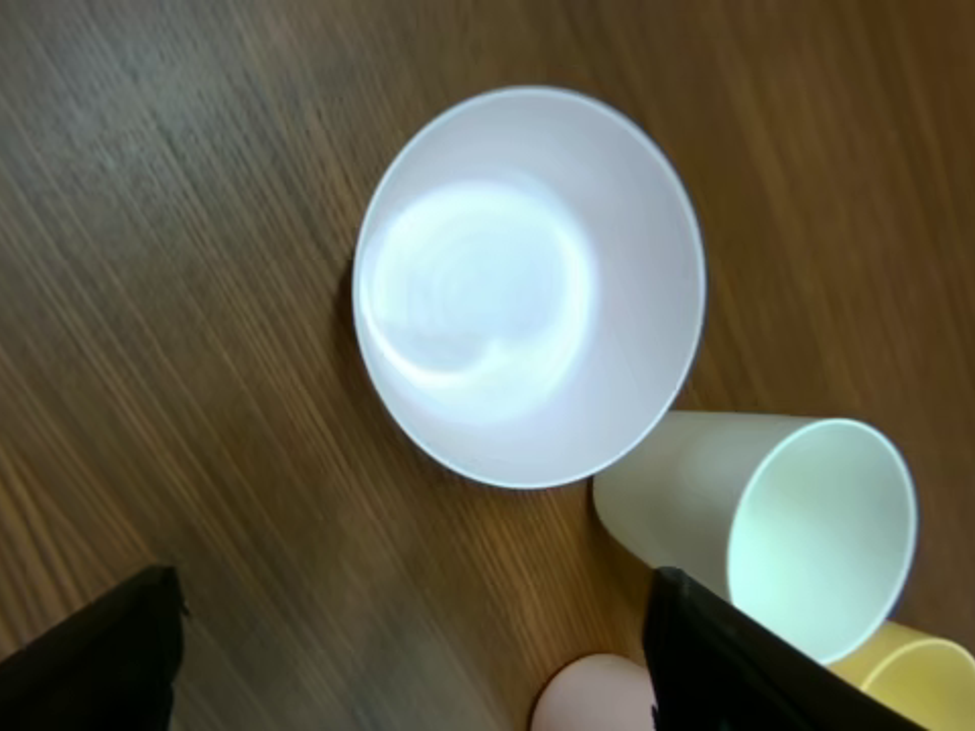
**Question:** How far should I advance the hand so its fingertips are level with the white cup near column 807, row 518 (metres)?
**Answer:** Approximately 0.110 metres.

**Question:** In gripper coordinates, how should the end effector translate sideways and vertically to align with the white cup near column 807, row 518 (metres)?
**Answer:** The gripper should go 0.135 metres right and 0.075 metres down.

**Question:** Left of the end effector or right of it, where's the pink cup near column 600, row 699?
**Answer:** It's right for the pink cup near column 600, row 699.

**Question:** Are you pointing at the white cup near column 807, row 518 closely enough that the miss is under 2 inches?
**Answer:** No

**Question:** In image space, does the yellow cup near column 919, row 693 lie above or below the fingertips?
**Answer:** In the shot, the yellow cup near column 919, row 693 is below the fingertips.

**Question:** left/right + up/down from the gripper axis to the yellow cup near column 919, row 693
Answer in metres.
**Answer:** You'd move 0.185 metres right and 0.142 metres down.

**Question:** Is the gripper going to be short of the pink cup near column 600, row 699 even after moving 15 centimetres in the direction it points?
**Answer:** No

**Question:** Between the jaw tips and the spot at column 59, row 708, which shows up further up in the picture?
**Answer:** The jaw tips are further up in the picture.

